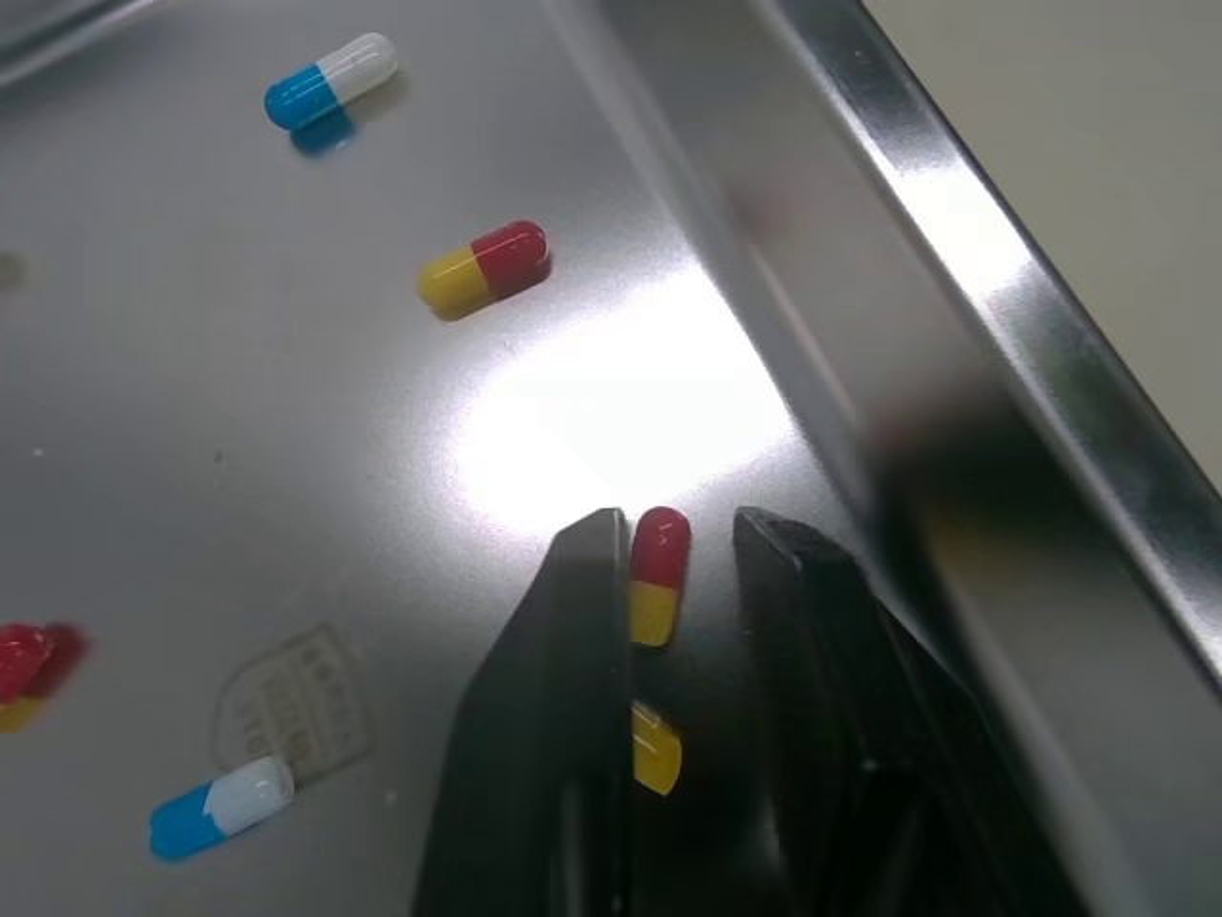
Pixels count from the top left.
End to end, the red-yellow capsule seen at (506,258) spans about 2.0 cm.
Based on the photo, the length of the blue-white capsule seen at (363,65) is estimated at 2.4 cm.
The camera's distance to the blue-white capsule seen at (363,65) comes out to 12.3 cm.
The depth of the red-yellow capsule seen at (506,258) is 11.2 cm.
